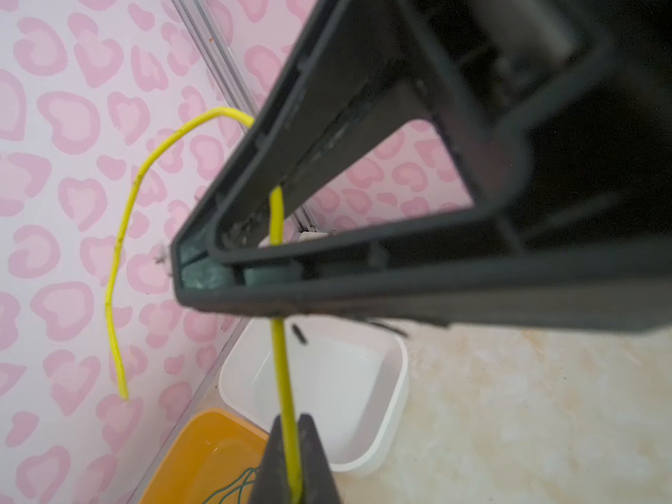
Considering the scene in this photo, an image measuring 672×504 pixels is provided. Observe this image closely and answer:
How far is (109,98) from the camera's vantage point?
1.400ft

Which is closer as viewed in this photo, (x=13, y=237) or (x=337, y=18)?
(x=337, y=18)

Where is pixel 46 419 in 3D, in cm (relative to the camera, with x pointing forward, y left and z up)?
(39.6, 36.3, -19.6)

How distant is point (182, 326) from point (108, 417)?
0.500ft

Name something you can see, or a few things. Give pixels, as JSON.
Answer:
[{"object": "pale yellow cable", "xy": [118, 258]}]

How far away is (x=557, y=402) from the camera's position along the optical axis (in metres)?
0.394

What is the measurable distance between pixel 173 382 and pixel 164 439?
0.083 m

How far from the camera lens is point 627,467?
13.66 inches

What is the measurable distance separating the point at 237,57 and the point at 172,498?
61.0 cm

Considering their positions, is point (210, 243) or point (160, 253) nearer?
point (210, 243)

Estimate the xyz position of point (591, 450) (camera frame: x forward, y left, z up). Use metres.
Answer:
(0.362, -0.232, -0.170)

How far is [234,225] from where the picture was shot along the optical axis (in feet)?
0.233

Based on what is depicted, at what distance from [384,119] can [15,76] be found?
0.487m

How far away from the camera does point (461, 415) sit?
1.357 ft

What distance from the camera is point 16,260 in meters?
0.359

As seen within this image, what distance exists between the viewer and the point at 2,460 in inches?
14.28

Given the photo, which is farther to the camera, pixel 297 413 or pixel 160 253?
pixel 160 253

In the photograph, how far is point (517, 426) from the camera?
1.284ft
